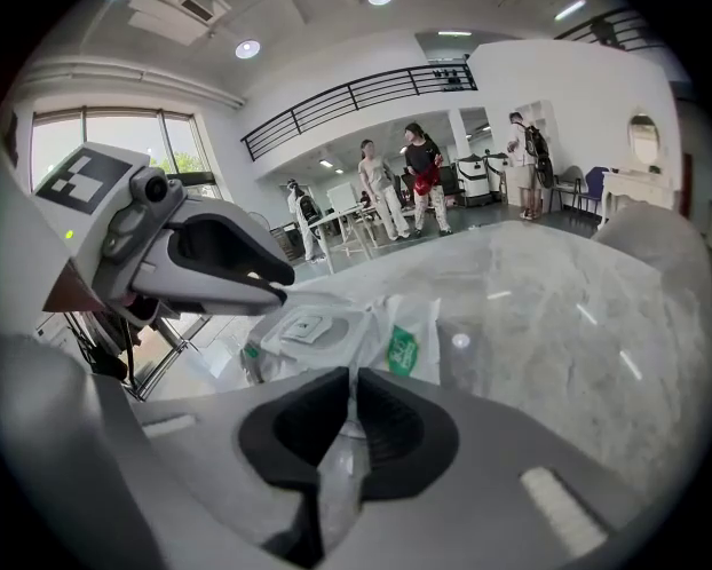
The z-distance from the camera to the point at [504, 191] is 2.761 m.
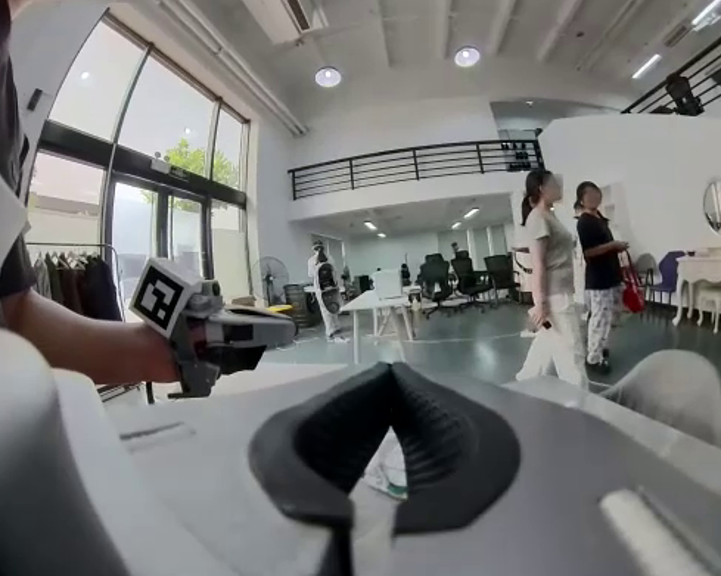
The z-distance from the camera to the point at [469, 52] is 2.511 m.
